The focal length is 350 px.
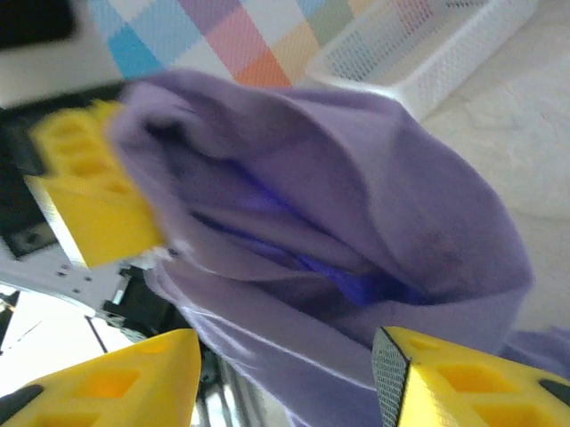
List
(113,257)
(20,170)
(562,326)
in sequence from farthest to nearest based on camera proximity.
(562,326) → (20,170) → (113,257)

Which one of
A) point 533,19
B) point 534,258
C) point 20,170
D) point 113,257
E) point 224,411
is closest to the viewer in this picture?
point 113,257

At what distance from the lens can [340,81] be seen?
553mm

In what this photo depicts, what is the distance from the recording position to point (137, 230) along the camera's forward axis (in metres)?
0.103

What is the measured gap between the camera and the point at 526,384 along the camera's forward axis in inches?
2.44

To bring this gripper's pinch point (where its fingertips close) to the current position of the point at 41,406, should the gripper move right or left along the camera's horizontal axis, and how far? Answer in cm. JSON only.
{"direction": "left", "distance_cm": 4.2}

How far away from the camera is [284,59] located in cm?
67.7

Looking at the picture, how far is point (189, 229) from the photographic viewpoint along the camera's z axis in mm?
105

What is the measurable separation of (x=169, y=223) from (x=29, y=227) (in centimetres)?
9.4

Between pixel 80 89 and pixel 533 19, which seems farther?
pixel 533 19

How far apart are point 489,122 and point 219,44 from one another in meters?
0.459

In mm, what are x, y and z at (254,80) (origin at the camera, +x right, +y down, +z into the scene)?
(-52, -261, 679)

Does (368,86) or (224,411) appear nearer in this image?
(224,411)

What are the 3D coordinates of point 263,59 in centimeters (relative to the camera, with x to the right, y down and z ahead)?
(-3.4, -29.6, 66.3)

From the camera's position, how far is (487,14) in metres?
0.466

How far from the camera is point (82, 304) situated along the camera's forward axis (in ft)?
1.362

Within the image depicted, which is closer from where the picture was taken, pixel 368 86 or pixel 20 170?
pixel 20 170

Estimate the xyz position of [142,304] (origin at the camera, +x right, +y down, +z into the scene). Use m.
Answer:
(-0.174, 0.113, 0.437)

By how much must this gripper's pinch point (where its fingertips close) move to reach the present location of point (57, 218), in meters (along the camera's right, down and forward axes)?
(-0.068, -0.034, 0.011)

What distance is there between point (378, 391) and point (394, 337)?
18 millimetres

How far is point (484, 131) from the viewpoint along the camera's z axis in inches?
18.69

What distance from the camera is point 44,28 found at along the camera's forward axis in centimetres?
13.0

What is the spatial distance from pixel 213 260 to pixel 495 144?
1.529ft

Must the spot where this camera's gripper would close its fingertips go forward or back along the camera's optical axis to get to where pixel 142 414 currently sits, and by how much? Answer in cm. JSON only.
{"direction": "back", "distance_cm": 3.4}

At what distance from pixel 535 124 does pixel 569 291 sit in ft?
0.747

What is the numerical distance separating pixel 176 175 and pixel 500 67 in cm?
59.8

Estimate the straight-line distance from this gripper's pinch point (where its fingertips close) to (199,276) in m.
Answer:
0.040
